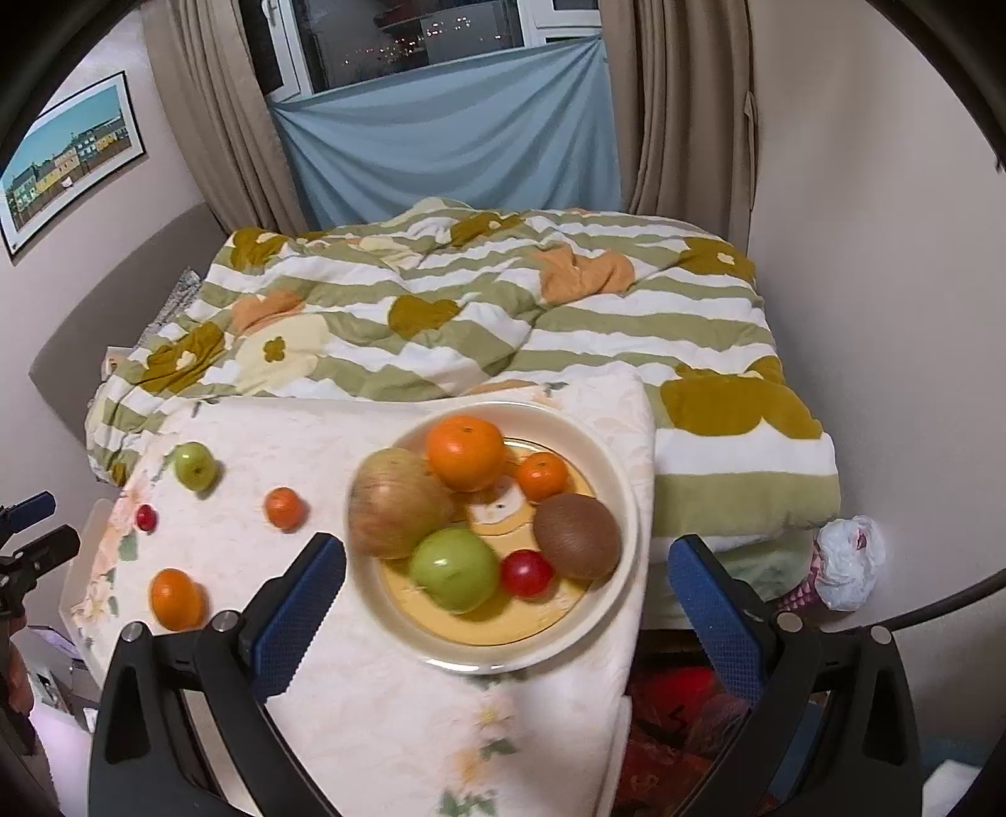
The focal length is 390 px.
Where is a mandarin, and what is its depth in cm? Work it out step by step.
Pixel: (542, 476)
Edges: (518, 485), (567, 465)
Size in pixels = √((567 - 518)² + (485 - 465)²) = 53 px
Actual size ≈ 3.6 cm
Distance = focal length · actual size / size in pixels = 390 · 3.6 / 53 = 26.5 cm
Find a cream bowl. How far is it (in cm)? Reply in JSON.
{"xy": [604, 478], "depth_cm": 25.8}
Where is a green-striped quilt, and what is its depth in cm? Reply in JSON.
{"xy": [503, 315], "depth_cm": 68.3}
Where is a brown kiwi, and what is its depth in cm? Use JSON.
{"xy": [577, 536], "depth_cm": 20.8}
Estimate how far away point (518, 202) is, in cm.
130.0
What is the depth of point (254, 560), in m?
0.28
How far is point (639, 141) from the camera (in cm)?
91.4
